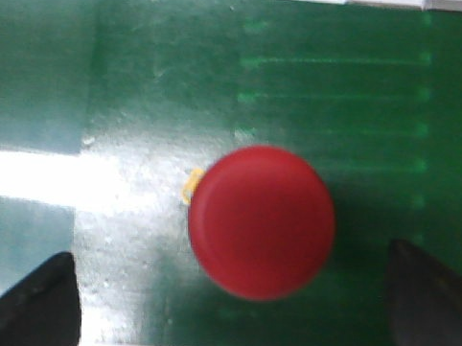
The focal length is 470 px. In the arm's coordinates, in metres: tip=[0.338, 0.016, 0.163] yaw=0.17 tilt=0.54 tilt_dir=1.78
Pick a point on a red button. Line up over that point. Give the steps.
Red button: at (261, 221)
Going straight down, the gripper lands at: (240, 278)
Gap right in the image: about 0.006 m
Gap up in the image: about 0.015 m
Image right, in the arm's axes = (cos(yaw), sin(yaw)) = (cos(0.17), sin(0.17)) = (0.986, 0.169)
Image up, in the arm's axes = (-sin(yaw), cos(yaw)) = (-0.169, 0.986)
Move = gap right * image right + gap up * image up = 0.006 * (0.986, 0.169) + 0.015 * (-0.169, 0.986) = (0.003, 0.016) m
New position = tip + move = (0.338, 0.016) + (0.003, 0.016) = (0.341, 0.032) m
Length of the move = sqrt(0.003^2 + 0.016^2) = 0.016 m
Lined up before moving (within 0.02 m)? 0.016 < 0.02, so yes
